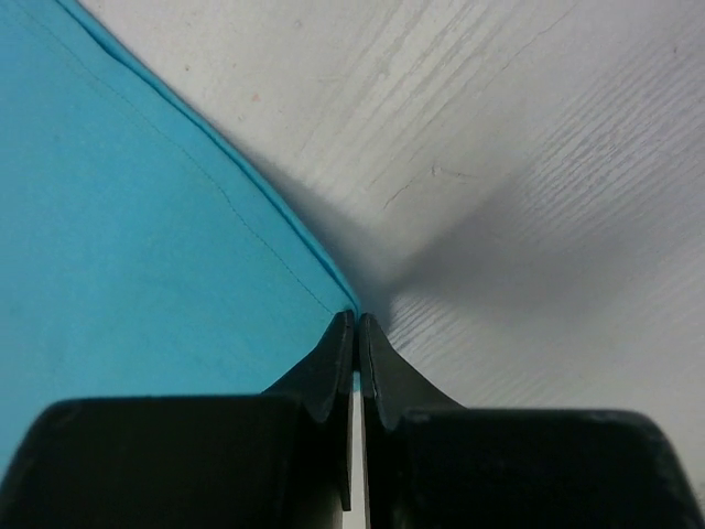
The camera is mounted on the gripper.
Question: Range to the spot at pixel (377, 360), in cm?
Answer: I'd estimate 10.0 cm.

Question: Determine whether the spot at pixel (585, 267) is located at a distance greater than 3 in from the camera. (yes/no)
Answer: yes

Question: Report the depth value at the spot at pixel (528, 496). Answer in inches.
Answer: Around 1.2 in.

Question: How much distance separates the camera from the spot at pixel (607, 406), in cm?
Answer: It's about 15.3 cm away.

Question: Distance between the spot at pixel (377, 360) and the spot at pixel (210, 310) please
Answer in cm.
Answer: It comes to 10.9 cm.

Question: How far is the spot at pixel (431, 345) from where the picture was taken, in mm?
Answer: The depth is 163 mm.

